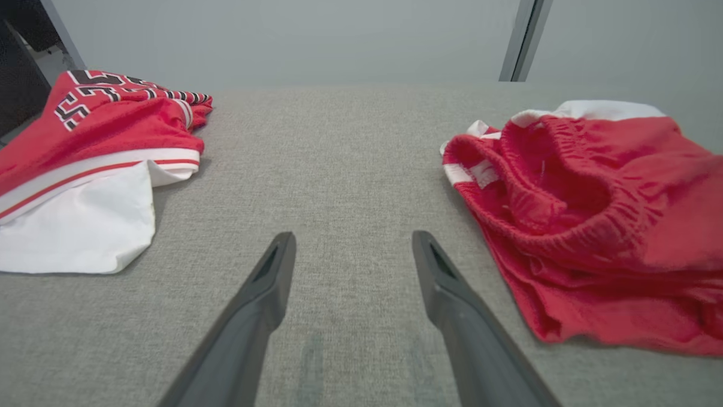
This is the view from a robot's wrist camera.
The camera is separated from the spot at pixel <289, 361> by 0.136 m.
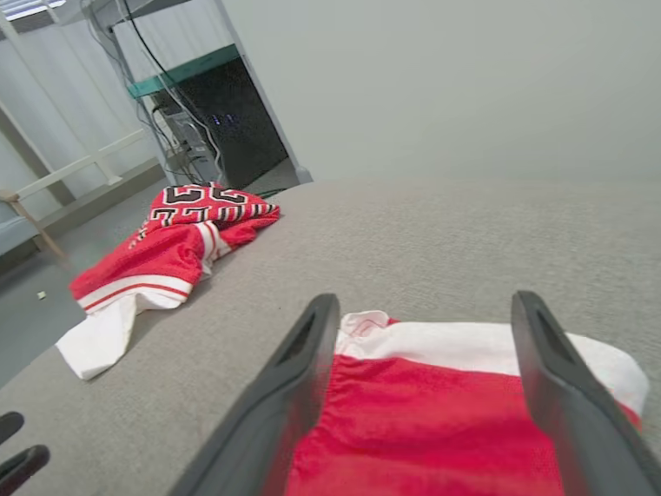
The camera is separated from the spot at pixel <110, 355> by 0.385 m.
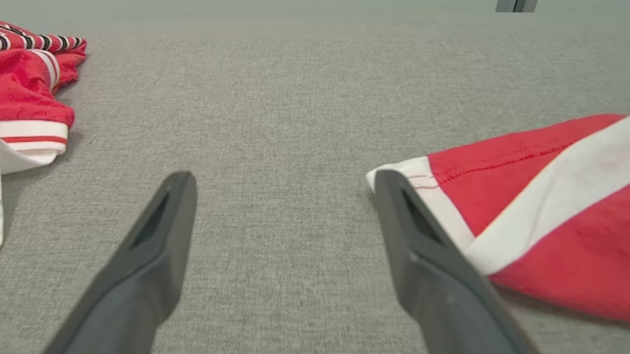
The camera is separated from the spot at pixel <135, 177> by 0.234 m.
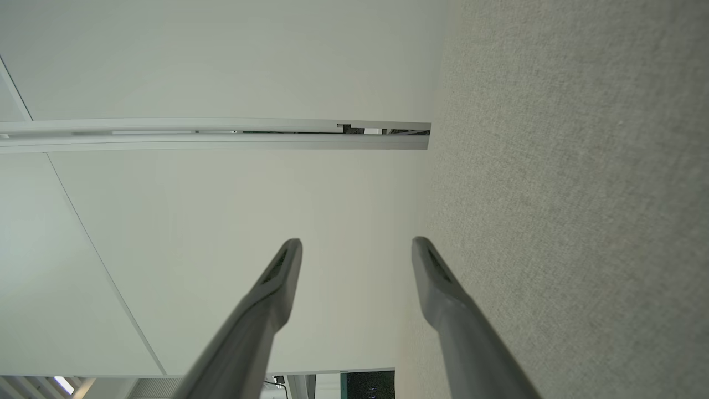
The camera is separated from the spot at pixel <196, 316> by 0.894 m.
